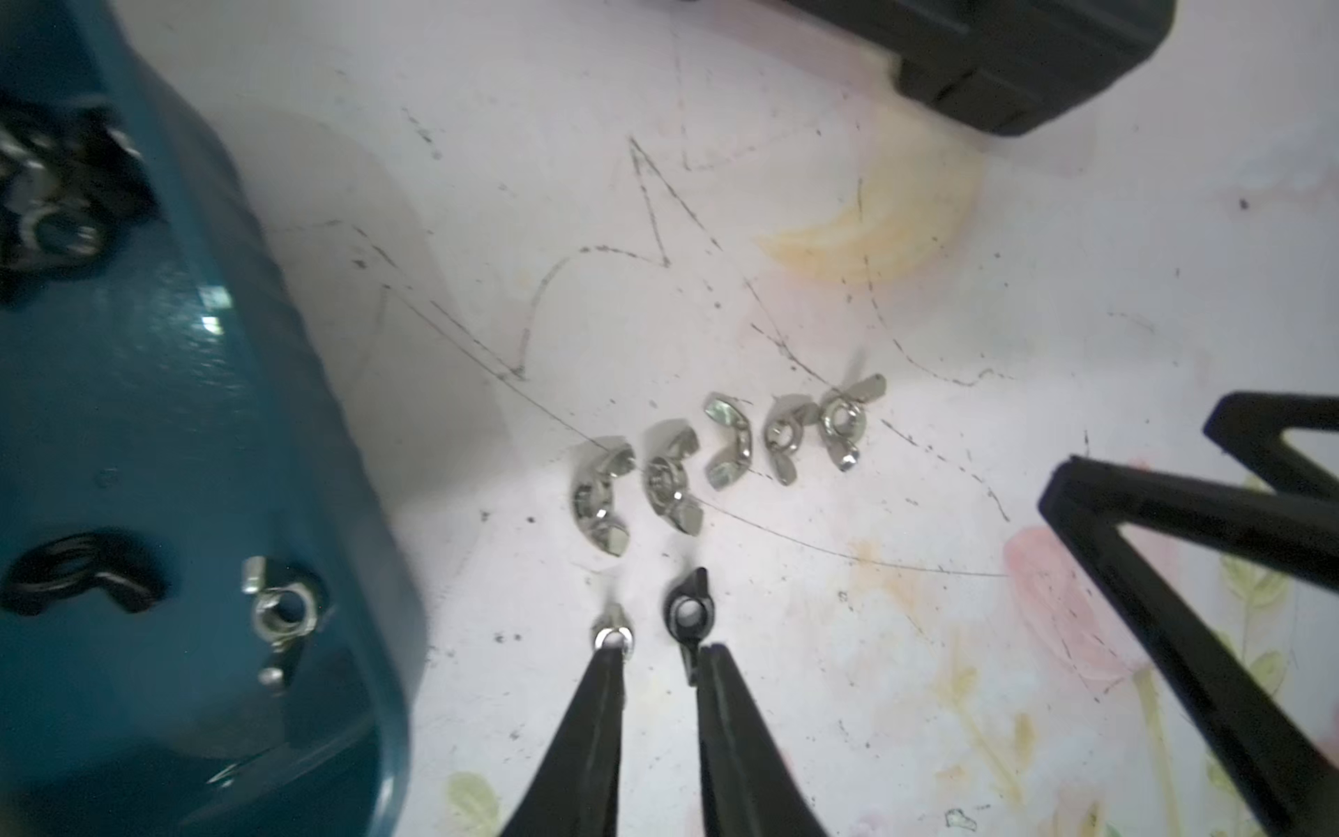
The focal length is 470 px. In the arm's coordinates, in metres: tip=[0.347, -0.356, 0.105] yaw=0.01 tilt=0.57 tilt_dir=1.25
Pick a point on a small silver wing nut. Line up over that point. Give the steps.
Small silver wing nut: at (613, 630)
Spot straight below the gripper: (614, 564)
Error right in the image ~ 0.000 m
Error up in the image ~ -0.024 m
Image right, in the arm's axes = (cos(yaw), sin(yaw)) = (cos(0.01), sin(0.01)) = (1.000, 0.010)
Image up, in the arm's axes = (-sin(yaw), cos(yaw)) = (-0.010, 1.000)
Move = error right * image right + error up * image up = 0.000 * (1.000, 0.010) + (-0.024) * (-0.010, 1.000) = (0.000, -0.024) m
New position = tip + move = (0.347, -0.356) + (0.000, -0.024) = (0.347, -0.380) m
Distance to move = sqrt(0.000**2 + (-0.024)**2) = 0.024 m
Lined up already (within 0.02 m)? 0.024 >= 0.02, so no
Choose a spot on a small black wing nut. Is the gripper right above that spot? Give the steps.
Small black wing nut: at (691, 616)
Spot straight below the gripper: (614, 564)
Error right in the image ~ 0.031 m
Error up in the image ~ -0.021 m
Image right, in the arm's axes = (cos(yaw), sin(yaw)) = (cos(0.01), sin(0.01)) = (1.000, 0.010)
Image up, in the arm's axes = (-sin(yaw), cos(yaw)) = (-0.010, 1.000)
Move = error right * image right + error up * image up = 0.031 * (1.000, 0.010) + (-0.021) * (-0.010, 1.000) = (0.031, -0.021) m
New position = tip + move = (0.347, -0.356) + (0.031, -0.021) = (0.378, -0.377) m
Distance to move = sqrt(0.031**2 + (-0.021)**2) = 0.037 m
Lined up (within 0.02 m)? 0.037 >= 0.02, so no
